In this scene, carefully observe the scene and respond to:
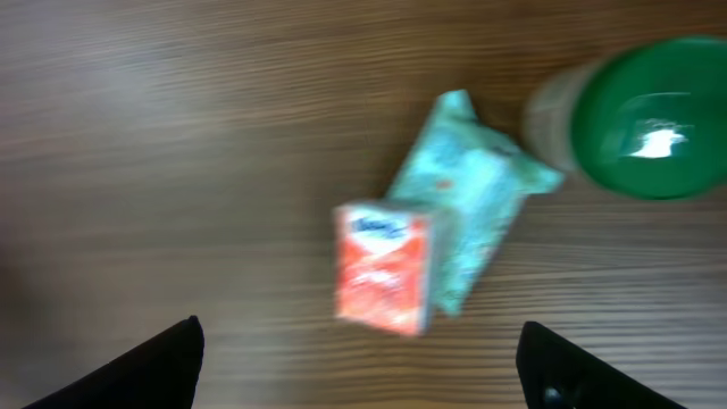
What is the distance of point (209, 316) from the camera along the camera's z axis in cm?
29.0

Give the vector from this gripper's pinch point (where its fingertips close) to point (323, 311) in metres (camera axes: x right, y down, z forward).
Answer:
(-0.027, 0.047, 0.184)

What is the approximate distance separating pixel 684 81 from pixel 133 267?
0.349m

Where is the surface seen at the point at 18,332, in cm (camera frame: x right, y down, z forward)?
(-29.4, 11.1, 31.5)

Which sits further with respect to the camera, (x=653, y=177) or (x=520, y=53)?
(x=520, y=53)

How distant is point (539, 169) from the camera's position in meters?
0.204

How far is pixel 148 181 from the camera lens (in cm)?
26.9

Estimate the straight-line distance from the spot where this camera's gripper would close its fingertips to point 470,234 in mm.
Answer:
138

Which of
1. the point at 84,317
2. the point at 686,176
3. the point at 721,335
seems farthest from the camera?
the point at 84,317

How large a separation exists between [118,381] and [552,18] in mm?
261

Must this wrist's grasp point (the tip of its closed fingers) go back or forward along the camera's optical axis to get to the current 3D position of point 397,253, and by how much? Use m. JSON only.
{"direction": "forward", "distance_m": 0.109}

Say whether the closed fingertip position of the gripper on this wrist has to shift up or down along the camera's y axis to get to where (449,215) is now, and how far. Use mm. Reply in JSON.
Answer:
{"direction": "up", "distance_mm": 28}

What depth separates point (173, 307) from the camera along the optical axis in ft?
0.958

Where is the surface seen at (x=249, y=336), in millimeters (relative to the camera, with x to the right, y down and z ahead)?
(-88, 105, 291)

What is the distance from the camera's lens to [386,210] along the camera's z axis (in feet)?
0.669

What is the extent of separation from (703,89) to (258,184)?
237mm

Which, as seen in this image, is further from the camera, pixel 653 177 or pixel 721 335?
pixel 721 335

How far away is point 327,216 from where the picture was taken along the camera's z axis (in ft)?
0.855

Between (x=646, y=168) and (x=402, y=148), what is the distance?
5.21 inches

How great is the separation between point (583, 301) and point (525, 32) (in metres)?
0.184

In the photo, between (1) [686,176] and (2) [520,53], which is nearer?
(1) [686,176]

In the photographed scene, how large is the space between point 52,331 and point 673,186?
1.435 feet

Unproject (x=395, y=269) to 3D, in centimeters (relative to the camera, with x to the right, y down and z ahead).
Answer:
(2.0, 3.7, 20.6)

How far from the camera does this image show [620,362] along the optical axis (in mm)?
263

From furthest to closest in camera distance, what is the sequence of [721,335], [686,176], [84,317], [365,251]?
1. [84,317]
2. [721,335]
3. [365,251]
4. [686,176]

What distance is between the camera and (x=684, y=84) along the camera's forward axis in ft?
0.449

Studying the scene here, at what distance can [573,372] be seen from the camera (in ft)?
0.232
